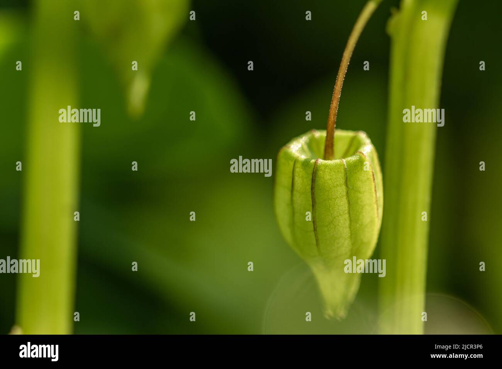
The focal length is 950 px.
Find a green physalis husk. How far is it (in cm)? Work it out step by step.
Location: (329, 209)
Edges: (324, 131), (339, 317)
Size in the image = √((339 - 324)² + (317 - 131)²) = 187 px
Real size ≈ 2.4 cm
Distance = focal length × real size / size in the image = 950 × 2.4 / 187 = 12.2 cm
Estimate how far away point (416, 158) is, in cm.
12.1
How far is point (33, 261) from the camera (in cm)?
13.4
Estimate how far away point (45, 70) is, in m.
0.135
